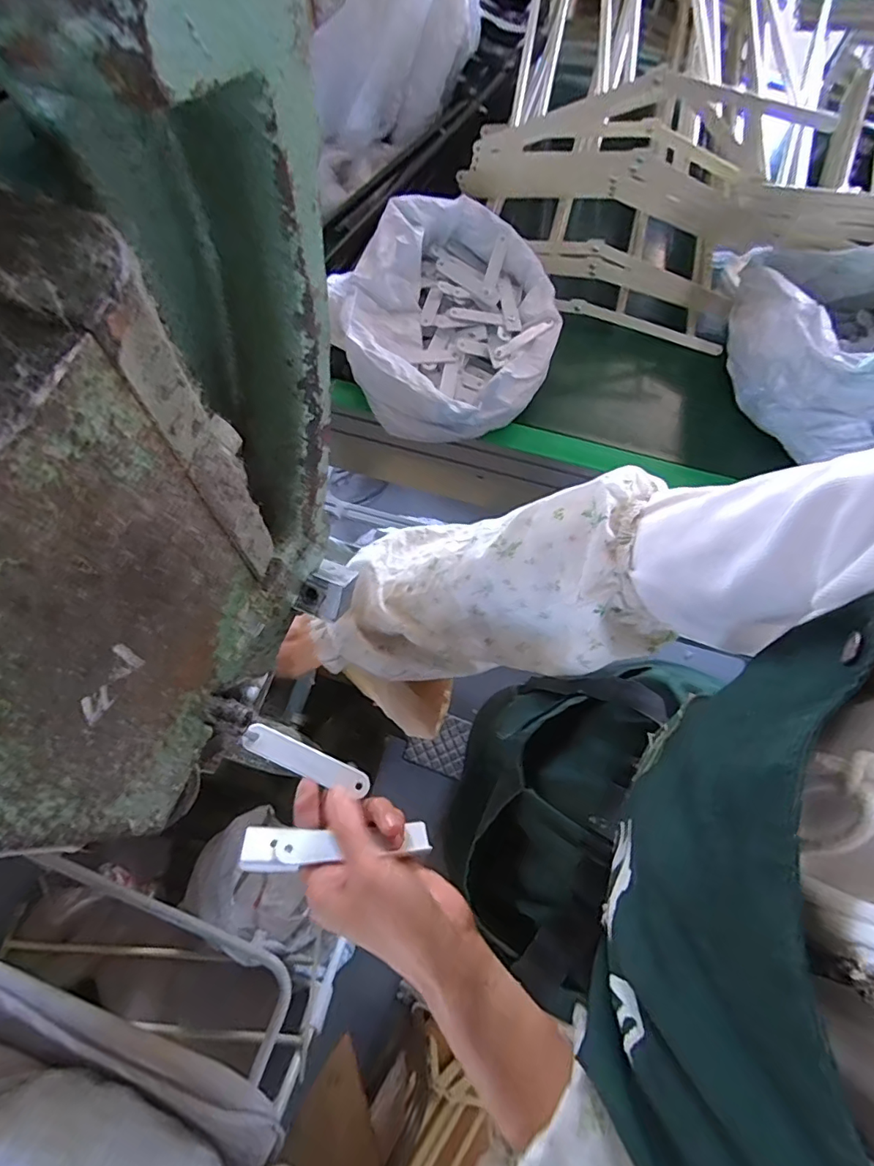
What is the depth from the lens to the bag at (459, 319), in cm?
66.5
